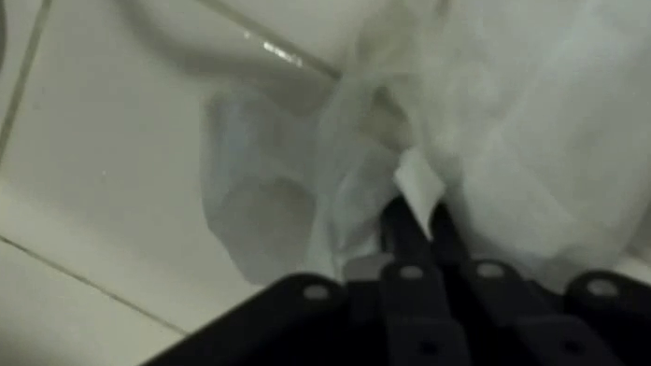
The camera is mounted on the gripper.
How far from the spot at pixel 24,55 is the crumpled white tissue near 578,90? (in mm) 132
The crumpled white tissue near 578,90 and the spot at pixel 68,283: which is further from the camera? spot at pixel 68,283
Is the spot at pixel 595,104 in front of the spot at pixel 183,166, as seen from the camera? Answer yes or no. yes
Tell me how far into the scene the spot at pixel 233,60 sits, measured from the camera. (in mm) 162
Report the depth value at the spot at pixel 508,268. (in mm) 131
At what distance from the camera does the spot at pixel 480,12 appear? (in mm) 138
